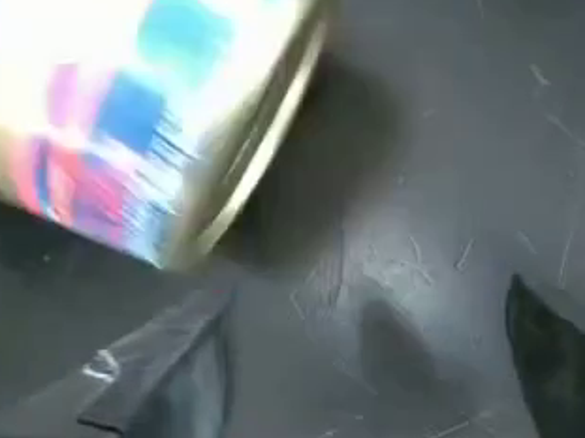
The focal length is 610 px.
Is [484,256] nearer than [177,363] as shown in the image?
No

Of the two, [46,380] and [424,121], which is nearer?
[424,121]

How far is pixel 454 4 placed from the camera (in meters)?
0.173

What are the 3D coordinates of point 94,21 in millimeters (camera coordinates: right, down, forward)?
(-38, -38, 120)

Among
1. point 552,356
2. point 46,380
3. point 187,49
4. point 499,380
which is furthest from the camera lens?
point 46,380

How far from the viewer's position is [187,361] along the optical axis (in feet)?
0.247

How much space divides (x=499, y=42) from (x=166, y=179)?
10.2cm

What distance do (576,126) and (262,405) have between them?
114 mm

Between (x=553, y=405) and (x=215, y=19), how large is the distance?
90mm

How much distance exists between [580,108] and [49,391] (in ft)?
0.471

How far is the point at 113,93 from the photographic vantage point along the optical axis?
121mm

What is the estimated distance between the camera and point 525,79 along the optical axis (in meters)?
0.163

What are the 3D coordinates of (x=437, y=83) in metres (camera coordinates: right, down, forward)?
(0.041, -0.038, 0.170)

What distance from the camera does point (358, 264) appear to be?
0.170 meters

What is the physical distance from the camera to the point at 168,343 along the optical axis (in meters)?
0.079

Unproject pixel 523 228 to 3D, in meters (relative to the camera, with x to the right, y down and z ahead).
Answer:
(0.061, 0.002, 0.157)

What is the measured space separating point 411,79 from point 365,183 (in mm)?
33

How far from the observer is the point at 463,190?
0.163m

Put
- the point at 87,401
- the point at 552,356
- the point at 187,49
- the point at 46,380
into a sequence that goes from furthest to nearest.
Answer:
1. the point at 46,380
2. the point at 187,49
3. the point at 552,356
4. the point at 87,401

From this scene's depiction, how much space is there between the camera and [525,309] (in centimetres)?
9.5

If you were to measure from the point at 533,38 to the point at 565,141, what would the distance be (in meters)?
0.031

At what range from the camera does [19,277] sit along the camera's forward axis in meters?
0.206

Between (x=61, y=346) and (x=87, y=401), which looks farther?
(x=61, y=346)
